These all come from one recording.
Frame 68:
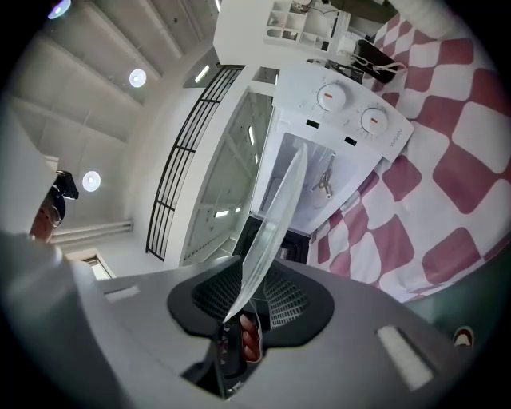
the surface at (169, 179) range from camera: 8.8ft
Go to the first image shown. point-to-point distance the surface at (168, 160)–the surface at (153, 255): 9.4ft
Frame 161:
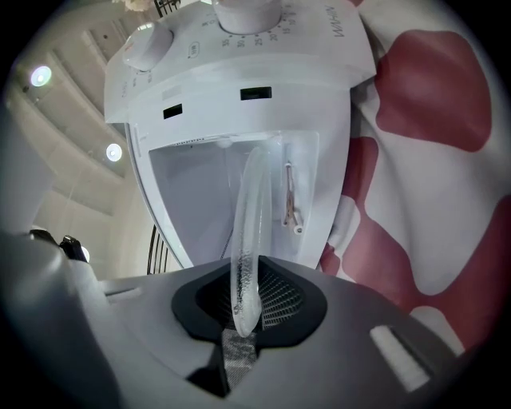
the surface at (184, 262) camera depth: 0.6ft
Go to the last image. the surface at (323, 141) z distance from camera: 0.3ft
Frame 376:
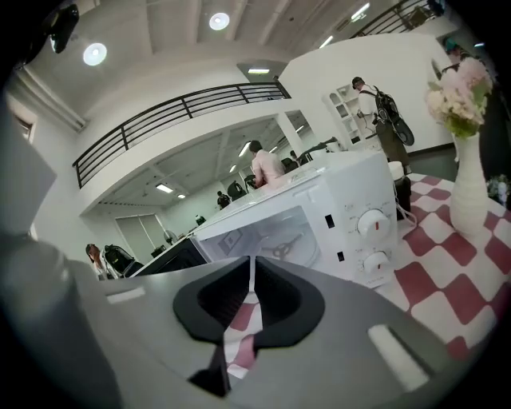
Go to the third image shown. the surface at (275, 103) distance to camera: 8.6ft
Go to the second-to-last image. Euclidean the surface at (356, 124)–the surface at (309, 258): 0.6ft
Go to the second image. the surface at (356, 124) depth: 0.3ft
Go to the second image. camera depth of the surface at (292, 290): 0.2ft
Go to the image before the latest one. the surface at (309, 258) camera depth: 0.5ft
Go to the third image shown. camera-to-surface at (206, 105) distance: 7.2ft
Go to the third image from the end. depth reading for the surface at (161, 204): 8.9ft
